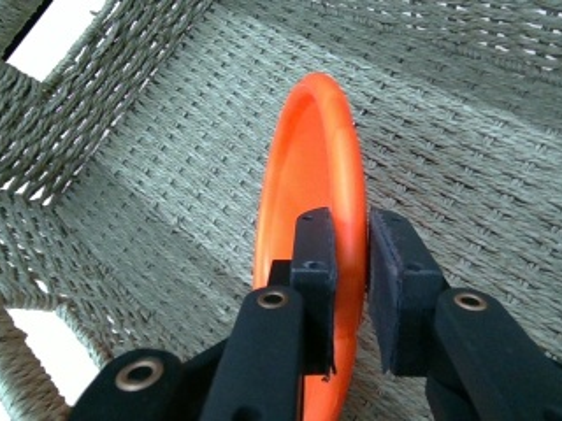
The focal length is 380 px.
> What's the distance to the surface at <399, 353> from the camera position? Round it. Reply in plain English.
Relative to the camera, the surface at <399, 353> sits at a depth of 0.07m.
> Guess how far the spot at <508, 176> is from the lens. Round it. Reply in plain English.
Relative to the camera, the spot at <508, 176> sits at a depth of 0.19m.
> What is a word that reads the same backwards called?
A palindrome
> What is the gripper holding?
An orange plastic disc or plate
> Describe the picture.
A black robot gripper pinches the rim of a round orange object above a grey-green woven surface.
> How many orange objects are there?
One
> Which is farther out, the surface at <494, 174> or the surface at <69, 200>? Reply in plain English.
Between the surface at <494, 174> and the surface at <69, 200>, the one lying at greater depth is the surface at <69, 200>.
